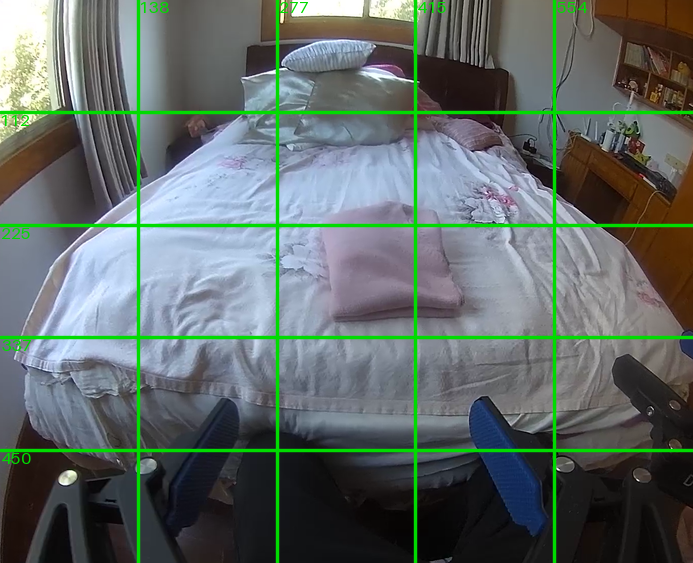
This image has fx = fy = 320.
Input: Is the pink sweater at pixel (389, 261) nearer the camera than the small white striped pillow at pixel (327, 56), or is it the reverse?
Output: The pink sweater.
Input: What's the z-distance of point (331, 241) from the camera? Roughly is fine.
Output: 583 millimeters.
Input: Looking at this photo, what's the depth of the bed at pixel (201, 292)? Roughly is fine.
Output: 501 millimeters.
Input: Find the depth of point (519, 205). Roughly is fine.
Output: 837 millimeters.
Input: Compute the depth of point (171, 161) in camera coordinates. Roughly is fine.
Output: 1797 millimeters.
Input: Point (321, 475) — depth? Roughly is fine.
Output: 369 millimeters.
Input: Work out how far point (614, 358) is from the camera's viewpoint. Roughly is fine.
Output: 457 millimeters.
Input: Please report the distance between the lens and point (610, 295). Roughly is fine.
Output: 572 millimeters.
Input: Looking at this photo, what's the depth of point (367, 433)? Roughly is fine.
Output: 435 millimeters.
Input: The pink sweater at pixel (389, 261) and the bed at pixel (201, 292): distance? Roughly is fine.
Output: 328 millimeters.
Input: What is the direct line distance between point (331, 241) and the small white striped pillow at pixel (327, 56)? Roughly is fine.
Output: 990 millimeters.
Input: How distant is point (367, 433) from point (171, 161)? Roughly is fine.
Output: 2123 millimeters.
